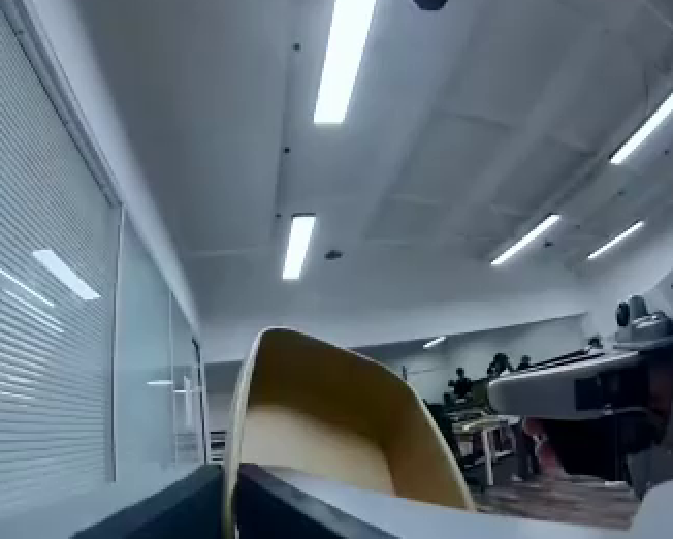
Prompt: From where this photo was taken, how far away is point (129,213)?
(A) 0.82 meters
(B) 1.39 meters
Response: (B)

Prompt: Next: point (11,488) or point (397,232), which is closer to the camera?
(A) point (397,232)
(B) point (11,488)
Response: (B)

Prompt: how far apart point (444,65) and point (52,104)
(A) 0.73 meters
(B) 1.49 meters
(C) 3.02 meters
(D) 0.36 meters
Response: (C)

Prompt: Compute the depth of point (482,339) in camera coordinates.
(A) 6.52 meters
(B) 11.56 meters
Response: (A)

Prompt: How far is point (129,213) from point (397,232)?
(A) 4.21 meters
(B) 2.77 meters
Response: (A)

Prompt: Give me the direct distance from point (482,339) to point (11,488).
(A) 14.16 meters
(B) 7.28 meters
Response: (B)

